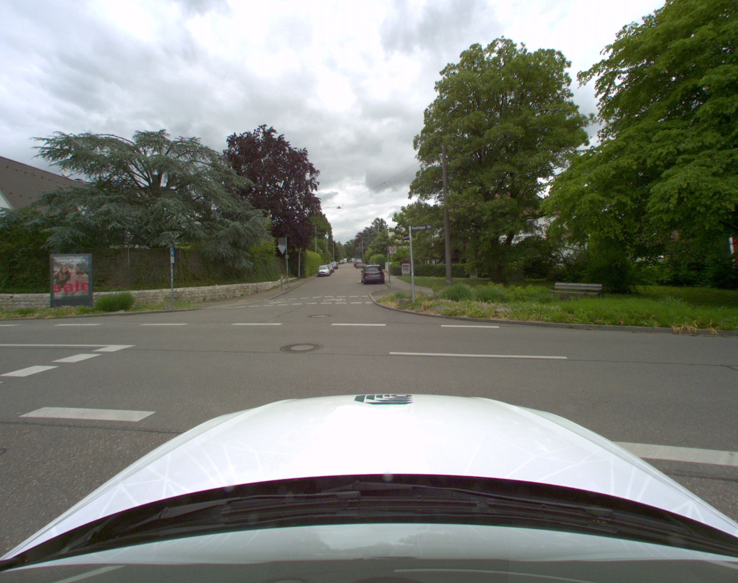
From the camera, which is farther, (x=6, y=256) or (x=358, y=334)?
(x=6, y=256)

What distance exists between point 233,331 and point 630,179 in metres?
14.2

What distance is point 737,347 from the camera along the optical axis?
6.55 meters

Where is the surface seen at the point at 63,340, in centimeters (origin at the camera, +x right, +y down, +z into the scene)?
(-727, 112, 868)

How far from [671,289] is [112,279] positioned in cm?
3367

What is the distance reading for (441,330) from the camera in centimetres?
876

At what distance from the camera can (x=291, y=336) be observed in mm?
8237

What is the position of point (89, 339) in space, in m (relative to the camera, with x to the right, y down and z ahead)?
(-6.78, 1.11, 8.83)

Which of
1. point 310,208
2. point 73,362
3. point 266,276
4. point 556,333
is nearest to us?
point 73,362

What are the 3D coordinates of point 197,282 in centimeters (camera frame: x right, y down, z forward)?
(-1055, -61, 2181)

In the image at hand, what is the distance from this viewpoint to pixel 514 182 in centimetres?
2043

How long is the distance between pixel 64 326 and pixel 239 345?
7949 mm

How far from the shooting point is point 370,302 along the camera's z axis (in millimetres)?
15880

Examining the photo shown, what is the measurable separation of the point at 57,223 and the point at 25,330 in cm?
1061

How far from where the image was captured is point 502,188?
24.9 m

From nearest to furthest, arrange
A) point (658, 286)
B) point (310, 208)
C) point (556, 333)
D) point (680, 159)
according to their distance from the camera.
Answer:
point (556, 333)
point (680, 159)
point (658, 286)
point (310, 208)

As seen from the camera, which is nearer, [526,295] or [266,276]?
[526,295]

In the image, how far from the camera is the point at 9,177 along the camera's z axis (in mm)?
28582

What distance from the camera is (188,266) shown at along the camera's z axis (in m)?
21.5

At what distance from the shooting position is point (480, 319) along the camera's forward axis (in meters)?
10.1

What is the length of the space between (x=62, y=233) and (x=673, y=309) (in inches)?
943

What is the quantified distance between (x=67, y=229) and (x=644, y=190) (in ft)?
81.6

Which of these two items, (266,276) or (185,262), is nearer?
(185,262)
